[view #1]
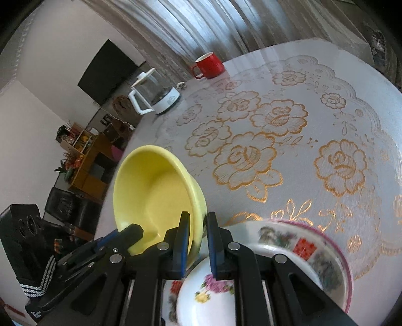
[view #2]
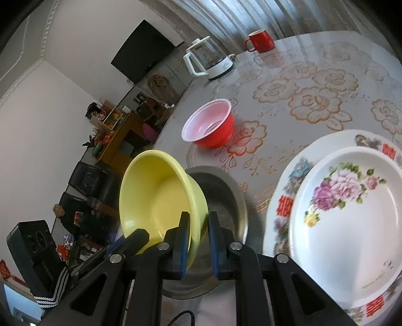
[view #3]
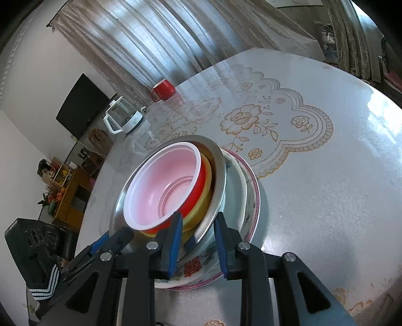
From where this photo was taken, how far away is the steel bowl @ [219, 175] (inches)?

Approximately 5.2 inches.

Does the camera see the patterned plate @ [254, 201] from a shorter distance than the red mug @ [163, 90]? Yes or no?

Yes.

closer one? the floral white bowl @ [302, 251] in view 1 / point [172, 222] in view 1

The floral white bowl @ [302, 251] in view 1.

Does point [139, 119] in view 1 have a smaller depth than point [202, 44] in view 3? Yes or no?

No.

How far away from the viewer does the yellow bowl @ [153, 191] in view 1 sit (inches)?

Approximately 6.6 inches.

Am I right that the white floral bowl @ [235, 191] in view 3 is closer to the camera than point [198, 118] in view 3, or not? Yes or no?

Yes.

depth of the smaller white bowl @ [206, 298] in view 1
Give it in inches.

Approximately 5.4 inches.

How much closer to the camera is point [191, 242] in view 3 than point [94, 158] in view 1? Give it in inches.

88.5 inches.

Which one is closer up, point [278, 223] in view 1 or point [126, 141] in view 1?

Point [278, 223] in view 1.

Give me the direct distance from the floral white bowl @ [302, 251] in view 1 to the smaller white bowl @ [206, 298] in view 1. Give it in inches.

Approximately 4.7 inches.

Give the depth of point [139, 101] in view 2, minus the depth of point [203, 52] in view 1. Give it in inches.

45.1 inches.

